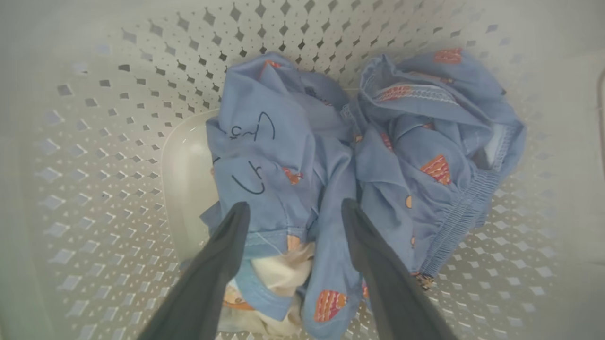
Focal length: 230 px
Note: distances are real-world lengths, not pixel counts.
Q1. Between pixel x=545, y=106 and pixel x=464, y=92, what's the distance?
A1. 4.9 cm

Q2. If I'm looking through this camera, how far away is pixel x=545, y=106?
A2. 14.0 cm

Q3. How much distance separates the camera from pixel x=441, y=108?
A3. 15.1 cm

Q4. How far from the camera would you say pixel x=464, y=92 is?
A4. 15.3 cm

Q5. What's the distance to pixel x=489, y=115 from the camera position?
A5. 14.6 cm

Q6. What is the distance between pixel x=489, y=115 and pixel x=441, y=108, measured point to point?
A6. 3.0 cm

